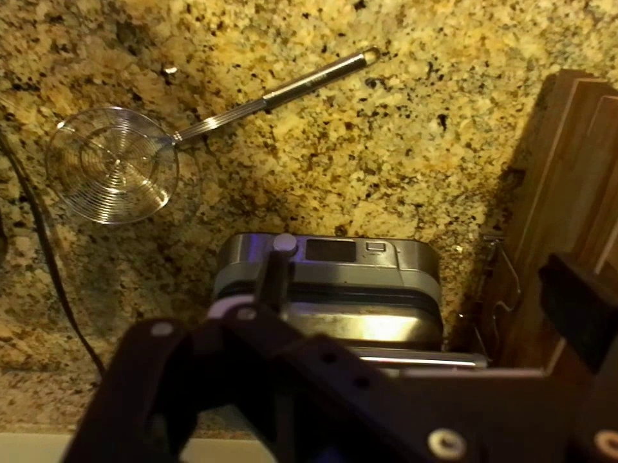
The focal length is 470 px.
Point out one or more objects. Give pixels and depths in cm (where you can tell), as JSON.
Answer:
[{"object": "waffle-maker-like appliance", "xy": [334, 276], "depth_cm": 58.7}, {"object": "wire strainer", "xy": [116, 164]}]

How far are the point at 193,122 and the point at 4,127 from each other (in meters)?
0.228

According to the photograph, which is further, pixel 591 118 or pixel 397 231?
pixel 397 231

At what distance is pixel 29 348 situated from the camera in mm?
799

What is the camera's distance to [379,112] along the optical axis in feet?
1.803

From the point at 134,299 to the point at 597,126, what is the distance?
25.32 inches

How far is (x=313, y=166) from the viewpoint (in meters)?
0.593

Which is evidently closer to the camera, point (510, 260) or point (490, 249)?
point (510, 260)

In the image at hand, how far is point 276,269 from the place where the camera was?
145 millimetres

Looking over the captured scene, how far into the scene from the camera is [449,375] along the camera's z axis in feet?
0.318

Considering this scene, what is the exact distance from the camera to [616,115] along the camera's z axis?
15.27 inches

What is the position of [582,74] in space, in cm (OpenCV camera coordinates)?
(28.3, -16.3, 47.5)

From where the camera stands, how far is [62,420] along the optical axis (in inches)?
29.98

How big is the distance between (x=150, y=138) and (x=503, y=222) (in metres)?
0.464

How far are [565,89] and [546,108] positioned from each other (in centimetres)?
6.2

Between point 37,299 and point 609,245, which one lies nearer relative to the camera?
point 609,245

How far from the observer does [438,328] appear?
0.577 metres

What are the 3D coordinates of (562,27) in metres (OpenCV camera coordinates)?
(0.270, -0.217, 0.489)
